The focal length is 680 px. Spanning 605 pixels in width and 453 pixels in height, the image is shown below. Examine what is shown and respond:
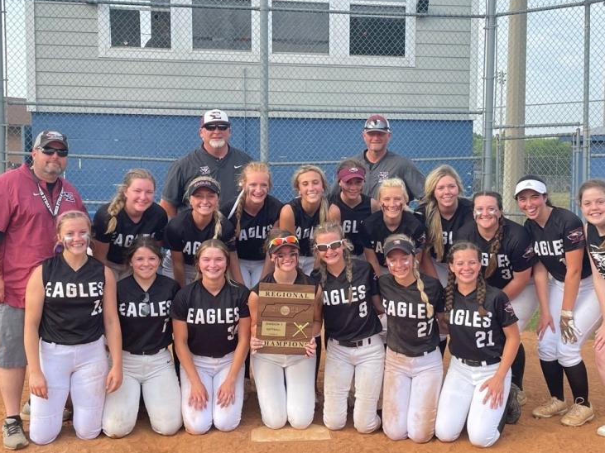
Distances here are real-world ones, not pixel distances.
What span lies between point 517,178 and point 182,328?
5.18m

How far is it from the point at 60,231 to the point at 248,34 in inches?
241

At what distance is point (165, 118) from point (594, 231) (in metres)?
6.76

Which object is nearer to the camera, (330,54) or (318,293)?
(318,293)

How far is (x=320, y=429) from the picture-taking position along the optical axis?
437cm

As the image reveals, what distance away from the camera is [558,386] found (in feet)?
15.0

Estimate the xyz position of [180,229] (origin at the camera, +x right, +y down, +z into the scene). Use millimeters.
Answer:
(-817, 20, 4599)

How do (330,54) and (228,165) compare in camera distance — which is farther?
(330,54)

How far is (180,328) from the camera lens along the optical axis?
4317mm

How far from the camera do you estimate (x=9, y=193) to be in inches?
165

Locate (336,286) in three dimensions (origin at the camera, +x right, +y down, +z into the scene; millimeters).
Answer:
(218, 385, 4374)

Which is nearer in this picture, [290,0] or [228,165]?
[228,165]

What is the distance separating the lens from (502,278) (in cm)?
456

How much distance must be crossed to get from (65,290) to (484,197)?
266 cm

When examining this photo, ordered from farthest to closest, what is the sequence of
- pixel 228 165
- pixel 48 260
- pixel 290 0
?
pixel 290 0
pixel 228 165
pixel 48 260

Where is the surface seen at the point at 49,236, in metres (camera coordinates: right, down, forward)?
(-1.57, 0.06, 4.30)

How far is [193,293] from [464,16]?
4272mm

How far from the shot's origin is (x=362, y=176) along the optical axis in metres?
4.72

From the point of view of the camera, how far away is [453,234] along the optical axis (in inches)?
183

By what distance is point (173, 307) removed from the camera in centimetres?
432

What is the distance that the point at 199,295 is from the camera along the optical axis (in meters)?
4.35

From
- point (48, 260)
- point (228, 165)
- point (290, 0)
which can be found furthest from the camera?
point (290, 0)

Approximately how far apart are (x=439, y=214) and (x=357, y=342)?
1055mm
